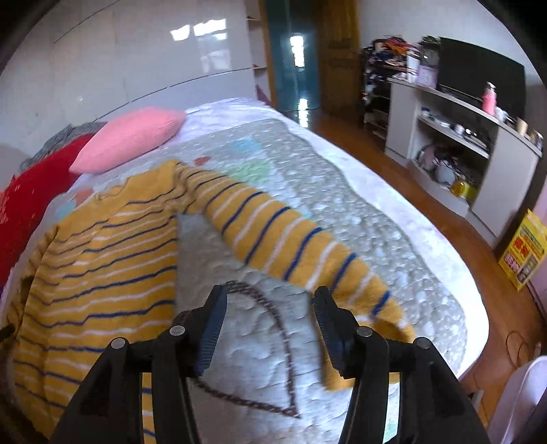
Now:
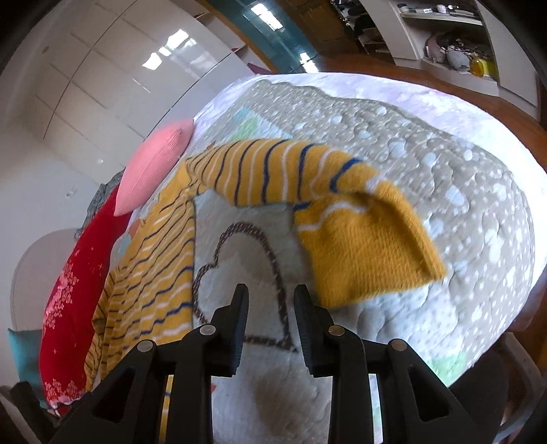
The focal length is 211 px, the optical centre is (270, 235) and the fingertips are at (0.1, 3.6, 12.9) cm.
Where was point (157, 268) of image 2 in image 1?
[115, 275]
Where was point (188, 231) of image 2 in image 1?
[169, 255]
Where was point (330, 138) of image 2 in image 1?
[348, 239]
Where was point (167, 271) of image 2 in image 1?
[133, 289]
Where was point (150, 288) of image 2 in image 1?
[105, 297]
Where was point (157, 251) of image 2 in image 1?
[115, 251]
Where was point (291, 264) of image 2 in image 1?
[304, 348]
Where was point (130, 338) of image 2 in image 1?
[63, 340]
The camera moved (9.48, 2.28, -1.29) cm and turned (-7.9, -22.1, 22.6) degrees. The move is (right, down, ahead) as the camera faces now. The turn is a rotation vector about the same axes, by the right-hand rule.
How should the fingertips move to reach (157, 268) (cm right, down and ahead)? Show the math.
In image 1: (115, 275)
Lens distortion: too large to triangulate
Estimated depth ≈ 27.5 cm
Right of the camera ≈ -16.5 cm
Down from the camera ≈ 4.8 cm
From the fingertips = (right, down, depth) - fingertips = (-16.5, 4.8, 27.5) - (0.1, 3.6, 12.9) = (-16.6, 1.2, 14.6) cm
Between the fingers? no
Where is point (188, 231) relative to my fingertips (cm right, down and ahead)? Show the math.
In image 1: (169, 255)
Lens distortion: small
Without the rotation = (169, 255) rotated by (7.9, 22.1, -22.6) degrees = (264, 244)
Disparity in x = 264 - 188 = 76 px
Pixels from centre = 264 - 270 = -6 px
Depth = (focal length * move right - pixels from centre * move ahead) / disparity = (211 * 9.48 - (-6) * (-1.29)) / 76 = (2000.28 - 7.74) / 76 = 1992.54 / 76 = 26.2 cm
Right of the camera ≈ -10.7 cm
Down from the camera ≈ -0.5 cm
From the fingertips = (right, down, depth) - fingertips = (-10.7, -0.5, 26.2) - (0.1, 3.6, 12.9) = (-10.8, -4.1, 13.3) cm
Between the fingers? no
